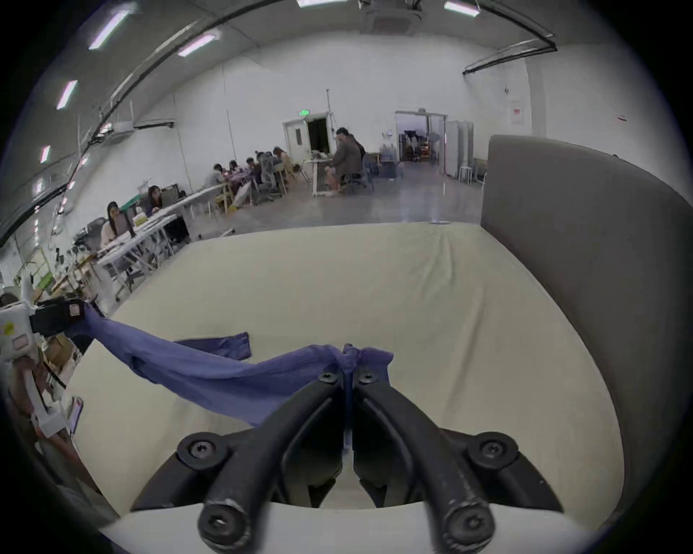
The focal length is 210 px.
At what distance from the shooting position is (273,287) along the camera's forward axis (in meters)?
0.685

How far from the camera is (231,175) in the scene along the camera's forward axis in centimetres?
391.7

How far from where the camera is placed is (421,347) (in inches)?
17.10

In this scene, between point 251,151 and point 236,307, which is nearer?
point 236,307

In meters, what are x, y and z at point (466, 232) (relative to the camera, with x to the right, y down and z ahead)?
(0.605, -0.224, 0.906)

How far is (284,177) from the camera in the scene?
4732 millimetres

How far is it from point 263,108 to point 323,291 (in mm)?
7326

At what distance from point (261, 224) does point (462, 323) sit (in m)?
3.102

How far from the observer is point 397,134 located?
531.7 cm

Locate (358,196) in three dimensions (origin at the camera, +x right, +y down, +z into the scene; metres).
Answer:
(0.235, -1.549, 3.753)

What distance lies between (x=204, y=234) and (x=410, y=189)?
13.908ft

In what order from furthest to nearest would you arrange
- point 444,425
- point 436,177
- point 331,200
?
1. point 436,177
2. point 331,200
3. point 444,425

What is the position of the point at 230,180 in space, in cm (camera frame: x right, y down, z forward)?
(-267.8, -224.9, 392.7)

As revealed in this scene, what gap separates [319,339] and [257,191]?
457.5cm

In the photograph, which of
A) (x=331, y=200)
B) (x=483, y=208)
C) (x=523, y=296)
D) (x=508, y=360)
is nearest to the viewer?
(x=508, y=360)

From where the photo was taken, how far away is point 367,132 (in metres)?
5.348

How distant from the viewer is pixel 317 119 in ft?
16.753

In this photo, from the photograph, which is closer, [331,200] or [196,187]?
[331,200]

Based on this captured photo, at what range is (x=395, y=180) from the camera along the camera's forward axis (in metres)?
5.017

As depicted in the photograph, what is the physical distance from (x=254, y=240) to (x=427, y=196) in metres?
3.649

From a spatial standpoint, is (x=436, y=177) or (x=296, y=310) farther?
(x=436, y=177)

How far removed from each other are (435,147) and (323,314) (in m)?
7.603

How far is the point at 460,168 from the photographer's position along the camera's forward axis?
16.074 feet
